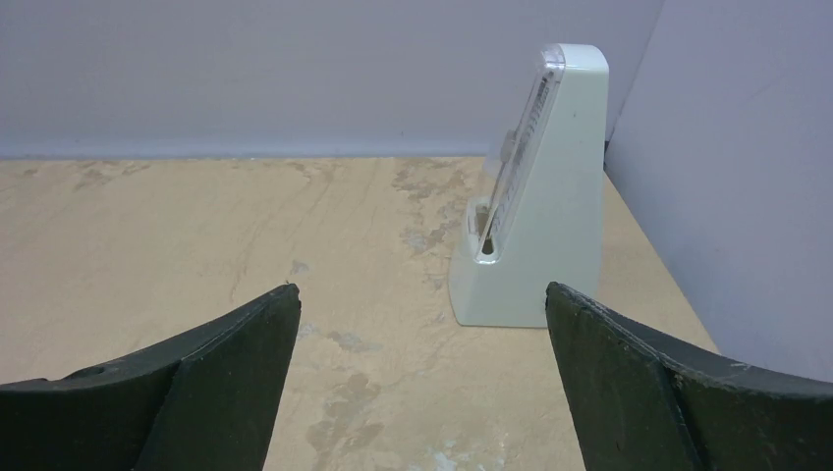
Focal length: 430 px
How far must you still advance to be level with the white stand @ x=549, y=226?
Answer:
11.8 cm.
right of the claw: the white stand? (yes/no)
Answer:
Yes.
